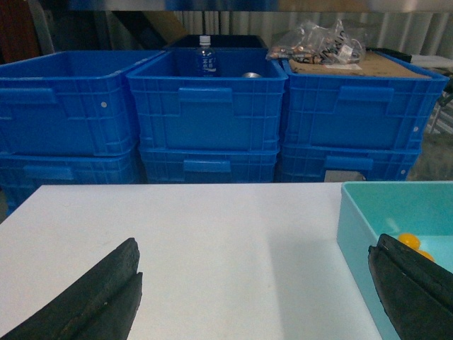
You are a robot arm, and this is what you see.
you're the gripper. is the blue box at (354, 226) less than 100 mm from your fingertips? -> No.
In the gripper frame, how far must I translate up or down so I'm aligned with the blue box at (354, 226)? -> Down by 180 mm.
